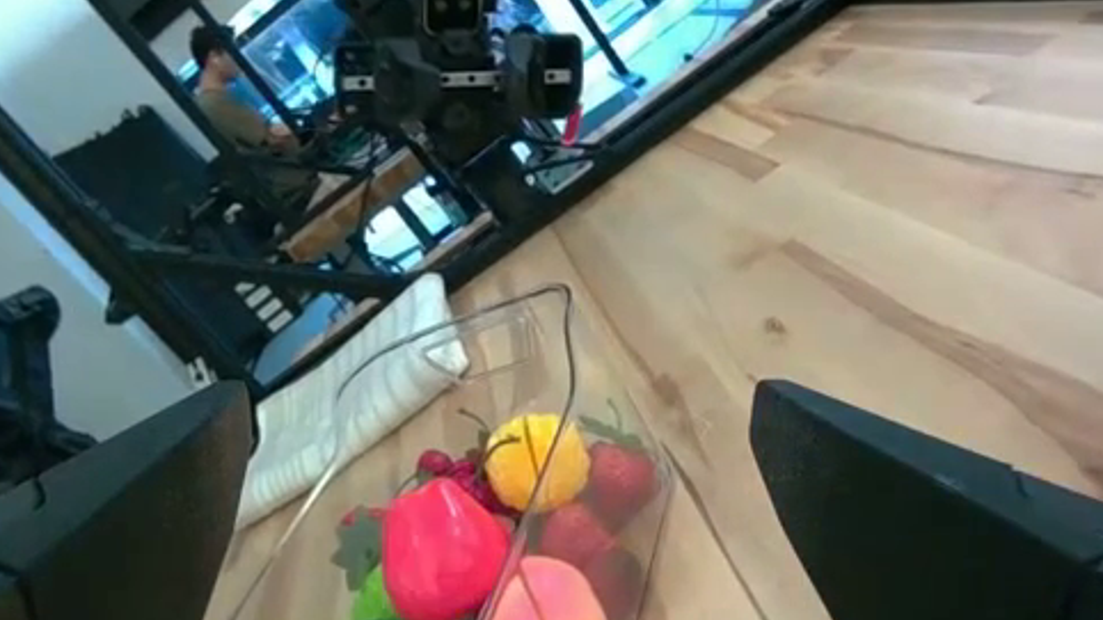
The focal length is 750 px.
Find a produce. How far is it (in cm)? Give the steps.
Location: (513, 470)
Edge pixels: (493, 484), (581, 440)
Size in the image = √((581 − 493)² + (484 − 440)²) = 98 px
Real size ≈ 4.5 cm
Depth = focal length × real size ÷ size in the image = 750 × 4.5 ÷ 98 = 34.4 cm
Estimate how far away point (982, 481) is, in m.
0.07
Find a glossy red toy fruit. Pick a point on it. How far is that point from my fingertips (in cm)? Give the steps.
Where the fingertips would meet: pixel (525, 410), depth ≈ 10.9 cm
Glossy red toy fruit: pixel (447, 541), depth ≈ 30.7 cm
Ahead = object depth − fingertip depth = 30.7 − 10.9 = 19.8 cm
Right of the fingertips ≈ -1.3 cm
Down from the fingertips ≈ 8.8 cm
Distance = √(ahead² + right² + down²) = √(19.8² + (-1.3)² + 8.8²) = 21.7 cm
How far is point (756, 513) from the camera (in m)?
0.31
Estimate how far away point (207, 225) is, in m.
2.02
